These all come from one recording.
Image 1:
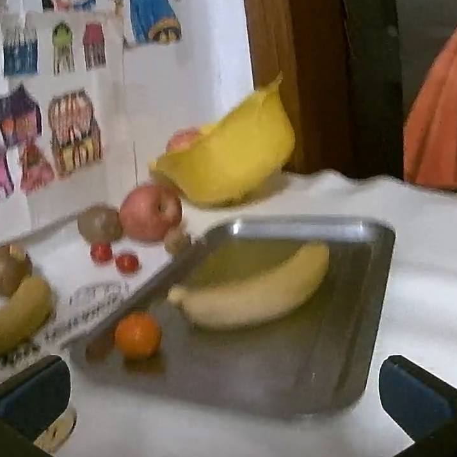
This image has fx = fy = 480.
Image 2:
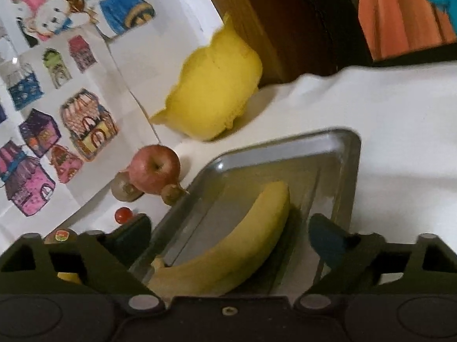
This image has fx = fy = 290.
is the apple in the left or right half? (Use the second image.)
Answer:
left
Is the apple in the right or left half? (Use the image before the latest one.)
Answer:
left
